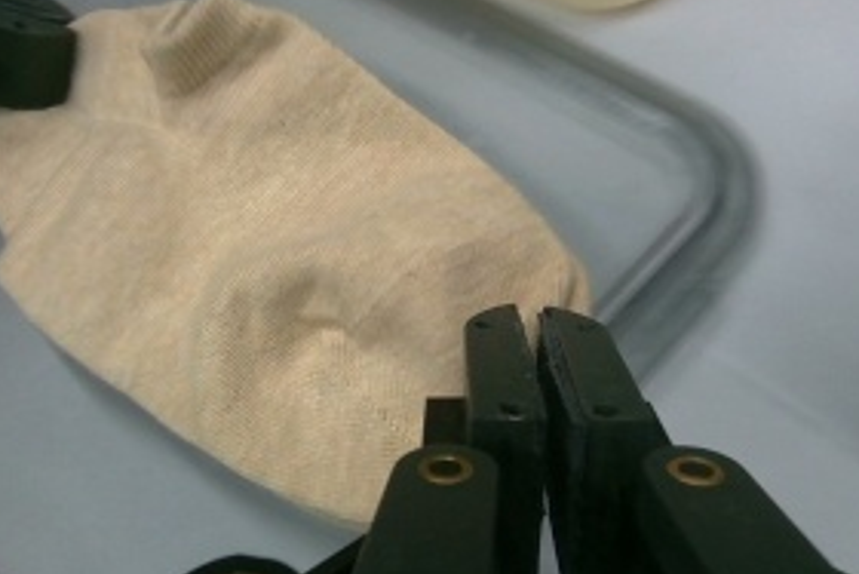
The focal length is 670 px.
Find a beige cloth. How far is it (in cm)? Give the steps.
Pixel: (268, 237)
Opposite edges: (130, 394), (378, 85)
Size in pixels = √((378 − 130)² + (394 − 85)²) = 396 px
True size ≈ 8.0 cm
Depth = focal length × true size ÷ size in pixels = 670 × 8.0 ÷ 396 = 13.5 cm
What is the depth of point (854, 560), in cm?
10.4
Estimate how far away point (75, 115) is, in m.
0.164
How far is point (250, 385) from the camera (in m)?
0.115
